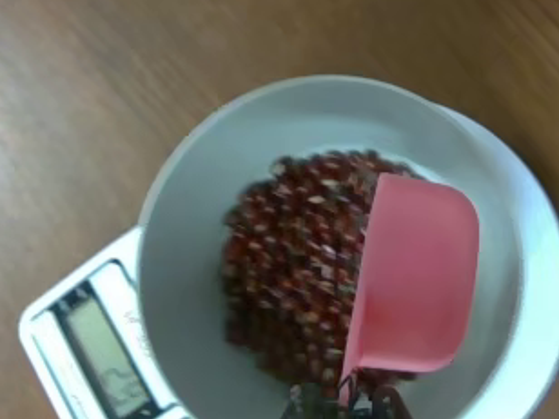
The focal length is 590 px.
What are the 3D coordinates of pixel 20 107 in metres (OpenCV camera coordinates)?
(-0.129, -0.052, 0.316)

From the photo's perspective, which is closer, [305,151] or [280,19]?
[305,151]

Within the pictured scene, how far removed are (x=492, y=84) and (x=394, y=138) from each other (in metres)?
0.081

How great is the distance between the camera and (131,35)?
0.306 metres

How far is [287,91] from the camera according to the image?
0.189m

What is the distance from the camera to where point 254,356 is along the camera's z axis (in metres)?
0.218

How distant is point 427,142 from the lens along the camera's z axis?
19.6 cm

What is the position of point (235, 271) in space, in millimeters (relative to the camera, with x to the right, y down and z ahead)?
(-15, 23, 224)

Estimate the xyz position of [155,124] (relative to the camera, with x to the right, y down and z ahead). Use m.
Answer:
(-0.059, -0.042, 0.296)

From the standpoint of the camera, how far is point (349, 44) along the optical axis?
276mm

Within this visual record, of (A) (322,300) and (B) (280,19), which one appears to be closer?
(A) (322,300)

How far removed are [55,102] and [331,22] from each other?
5.67 inches

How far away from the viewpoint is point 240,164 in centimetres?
21.4

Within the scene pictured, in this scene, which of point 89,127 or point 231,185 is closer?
point 231,185

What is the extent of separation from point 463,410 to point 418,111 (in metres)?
0.091

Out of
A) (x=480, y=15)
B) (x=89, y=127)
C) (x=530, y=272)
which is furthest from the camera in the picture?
(x=89, y=127)

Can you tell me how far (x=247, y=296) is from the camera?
223 millimetres

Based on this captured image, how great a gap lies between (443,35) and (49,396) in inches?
9.42

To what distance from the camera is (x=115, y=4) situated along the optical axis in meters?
0.311

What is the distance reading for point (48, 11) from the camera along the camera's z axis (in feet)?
1.052

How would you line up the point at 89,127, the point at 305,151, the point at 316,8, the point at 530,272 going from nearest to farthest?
the point at 530,272, the point at 305,151, the point at 316,8, the point at 89,127

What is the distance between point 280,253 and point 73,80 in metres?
0.158

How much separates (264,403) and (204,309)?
0.127 ft
